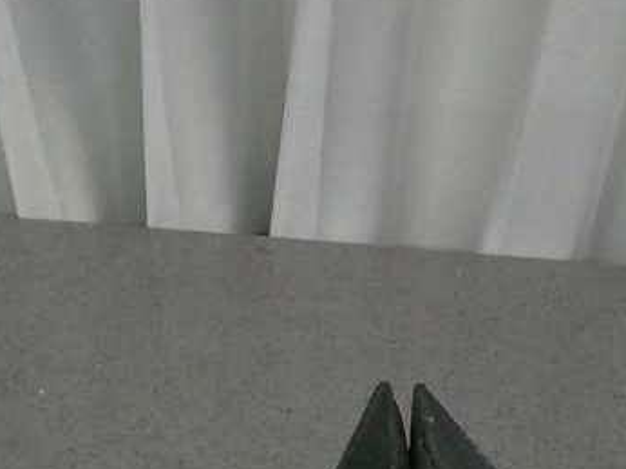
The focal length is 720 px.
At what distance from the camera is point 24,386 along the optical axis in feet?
1.666

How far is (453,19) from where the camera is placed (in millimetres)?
578

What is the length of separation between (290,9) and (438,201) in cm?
21.6

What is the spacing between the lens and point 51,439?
18.26 inches

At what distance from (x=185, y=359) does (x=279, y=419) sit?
95 millimetres

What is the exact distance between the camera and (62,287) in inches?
24.48

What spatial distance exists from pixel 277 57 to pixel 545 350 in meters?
0.330

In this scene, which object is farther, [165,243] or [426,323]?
[165,243]

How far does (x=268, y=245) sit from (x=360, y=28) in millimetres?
222

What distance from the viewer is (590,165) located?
61.3cm

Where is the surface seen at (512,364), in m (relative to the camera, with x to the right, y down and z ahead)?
(0.150, 0.098, 0.536)

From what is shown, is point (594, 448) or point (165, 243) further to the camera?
point (165, 243)

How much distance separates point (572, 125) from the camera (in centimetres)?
59.6

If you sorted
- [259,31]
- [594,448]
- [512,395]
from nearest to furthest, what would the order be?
[594,448]
[512,395]
[259,31]

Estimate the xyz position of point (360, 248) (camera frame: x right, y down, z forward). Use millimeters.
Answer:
(45, 14, 685)

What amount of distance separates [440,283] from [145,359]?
0.858 ft

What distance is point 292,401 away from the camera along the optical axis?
1.639 feet

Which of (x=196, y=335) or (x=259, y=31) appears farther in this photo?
(x=259, y=31)

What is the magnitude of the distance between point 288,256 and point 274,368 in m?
0.164

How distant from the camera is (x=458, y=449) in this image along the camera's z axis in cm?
8.3

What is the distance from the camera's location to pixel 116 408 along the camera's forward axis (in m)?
0.491

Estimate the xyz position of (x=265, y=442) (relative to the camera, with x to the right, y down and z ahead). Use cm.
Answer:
(-3.1, 13.5, 46.4)

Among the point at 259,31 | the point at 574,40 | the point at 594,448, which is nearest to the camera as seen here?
the point at 594,448
